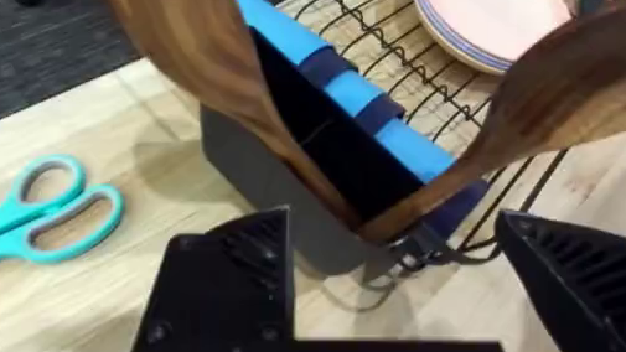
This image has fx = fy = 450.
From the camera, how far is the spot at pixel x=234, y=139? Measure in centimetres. 26.2
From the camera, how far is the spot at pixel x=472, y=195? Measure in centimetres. 30.2
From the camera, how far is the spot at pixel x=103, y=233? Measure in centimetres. 30.5
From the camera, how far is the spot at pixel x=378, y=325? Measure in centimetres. 34.2
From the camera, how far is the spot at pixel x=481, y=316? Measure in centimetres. 37.0
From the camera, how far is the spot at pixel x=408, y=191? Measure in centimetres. 25.9
